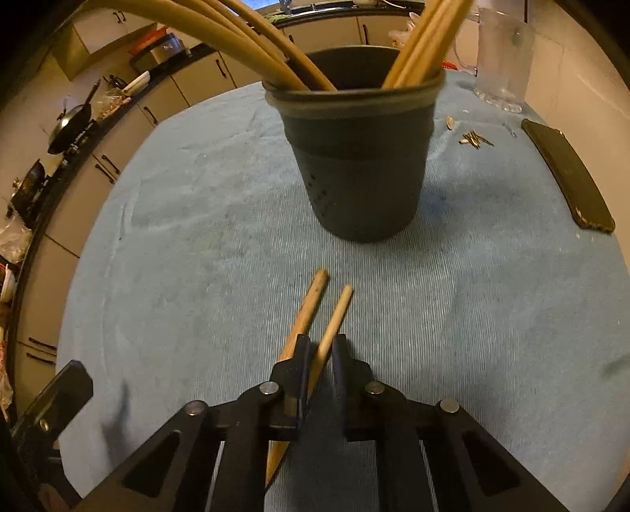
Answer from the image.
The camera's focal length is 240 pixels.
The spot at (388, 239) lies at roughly 0.146 m from the camera.
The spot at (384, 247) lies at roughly 0.145 m from the camera.
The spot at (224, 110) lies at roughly 0.283 m from the camera.
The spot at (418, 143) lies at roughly 0.087 m from the camera.
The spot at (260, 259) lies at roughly 0.158 m from the camera.
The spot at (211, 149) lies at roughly 0.235 m from the camera.
